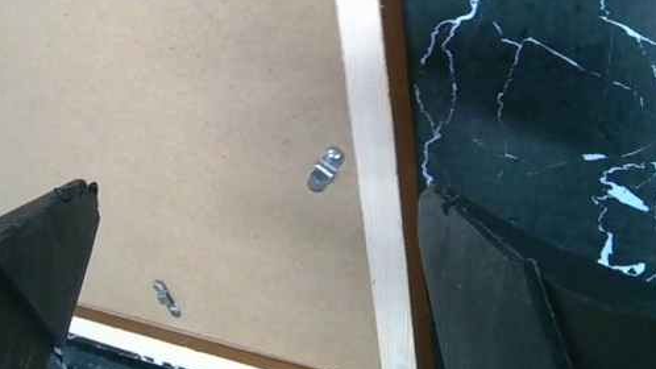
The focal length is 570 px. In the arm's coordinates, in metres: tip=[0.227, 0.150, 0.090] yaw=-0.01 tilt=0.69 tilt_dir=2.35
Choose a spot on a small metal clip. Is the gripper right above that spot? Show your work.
Small metal clip: pixel (322, 174)
Spot straight below the gripper: (351, 113)
Gap right in the picture: about -0.012 m
Gap up in the picture: about -0.029 m
Picture right, in the arm's axes = (cos(yaw), sin(yaw)) = (cos(-0.01), sin(-0.01)) = (1.000, -0.010)
Picture up, in the arm's axes = (-sin(yaw), cos(yaw)) = (0.010, 1.000)
Move = gap right * picture right + gap up * picture up = -0.012 * (1.000, -0.010) + (-0.029) * (0.010, 1.000) = (-0.012, -0.029) m
Target = tip + move = (0.227, 0.150) + (-0.012, -0.029) = (0.215, 0.121) m
Distance to move = sqrt((-0.012)^2 + (-0.029)^2) = 0.031 m
Lined up (within 0.02 m)? 0.031 >= 0.02, so no
